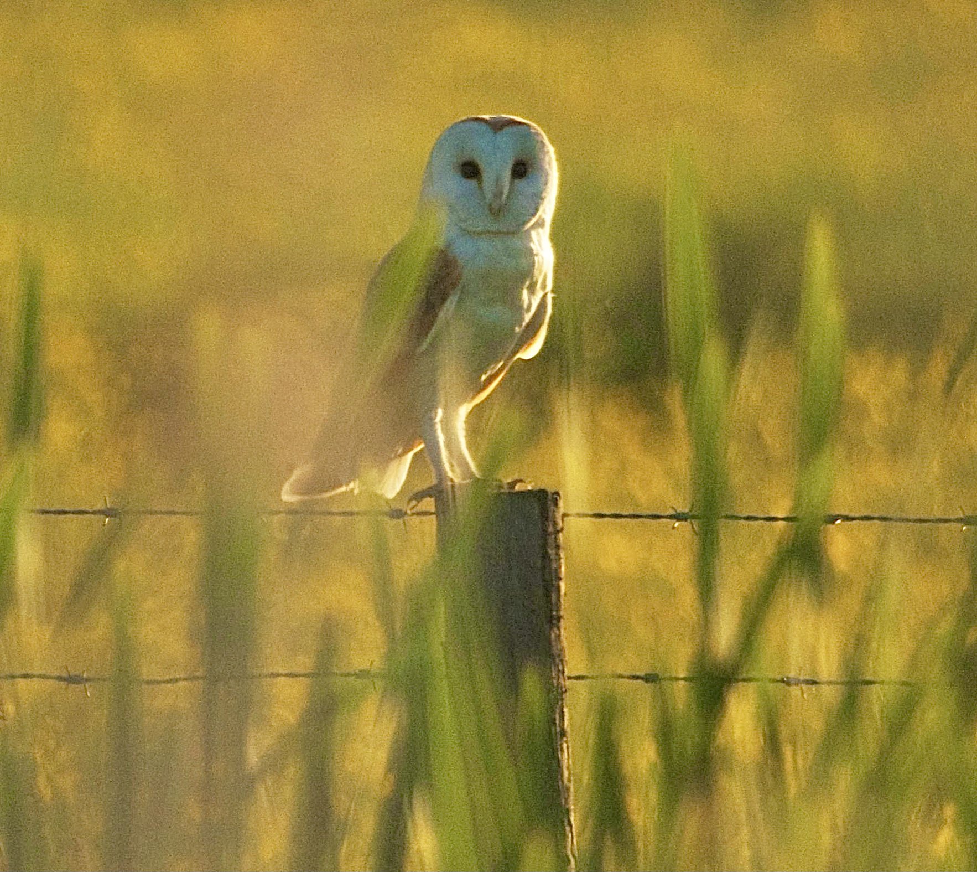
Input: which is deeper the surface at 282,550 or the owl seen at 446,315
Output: the owl seen at 446,315
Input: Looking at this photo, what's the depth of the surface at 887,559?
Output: 1.32 m
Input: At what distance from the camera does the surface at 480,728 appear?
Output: 1.29 m
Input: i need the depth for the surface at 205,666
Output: 1.29 m
